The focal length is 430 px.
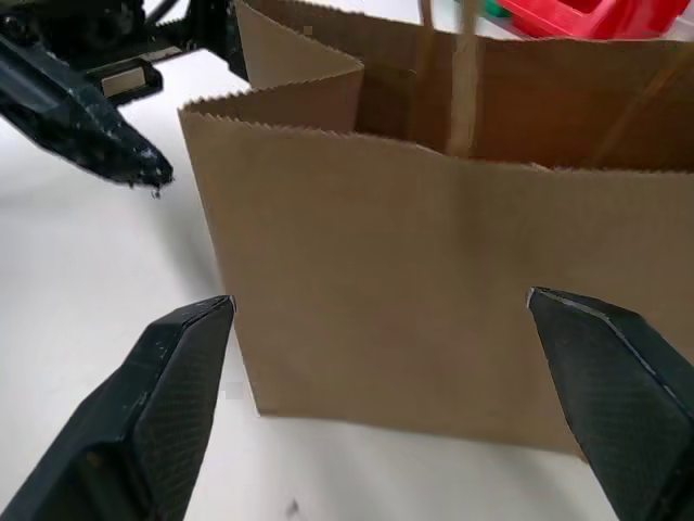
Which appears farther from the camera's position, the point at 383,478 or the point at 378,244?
the point at 383,478

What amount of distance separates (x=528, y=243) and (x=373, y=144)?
4.7 cm

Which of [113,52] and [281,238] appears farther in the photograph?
[113,52]

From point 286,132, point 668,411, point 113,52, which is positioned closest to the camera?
point 668,411

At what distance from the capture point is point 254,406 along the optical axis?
198 mm

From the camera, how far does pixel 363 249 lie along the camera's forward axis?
11.8 cm

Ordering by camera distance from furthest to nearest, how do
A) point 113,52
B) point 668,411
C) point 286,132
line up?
point 113,52, point 286,132, point 668,411

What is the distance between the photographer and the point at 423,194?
104 mm

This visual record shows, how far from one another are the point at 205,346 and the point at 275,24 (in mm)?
119

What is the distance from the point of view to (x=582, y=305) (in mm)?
81

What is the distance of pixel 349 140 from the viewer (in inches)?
3.86

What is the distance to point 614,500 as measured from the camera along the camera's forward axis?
71mm

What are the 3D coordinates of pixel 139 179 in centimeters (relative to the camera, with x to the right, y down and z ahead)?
(-5.3, -2.1, 11.1)

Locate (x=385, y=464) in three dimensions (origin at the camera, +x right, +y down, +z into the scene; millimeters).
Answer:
(18, 87, 182)

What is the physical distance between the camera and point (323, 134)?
9.8cm

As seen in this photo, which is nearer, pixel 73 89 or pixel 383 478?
pixel 73 89

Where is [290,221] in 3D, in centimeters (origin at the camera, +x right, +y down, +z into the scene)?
(-1.4, -1.1, 11.5)

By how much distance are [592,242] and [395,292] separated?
53 millimetres

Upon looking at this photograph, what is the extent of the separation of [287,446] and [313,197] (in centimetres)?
12.6

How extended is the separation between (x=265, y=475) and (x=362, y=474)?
0.041 meters

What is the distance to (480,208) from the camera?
10.4 centimetres

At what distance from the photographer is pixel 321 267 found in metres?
0.125

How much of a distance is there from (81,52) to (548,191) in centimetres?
16.9
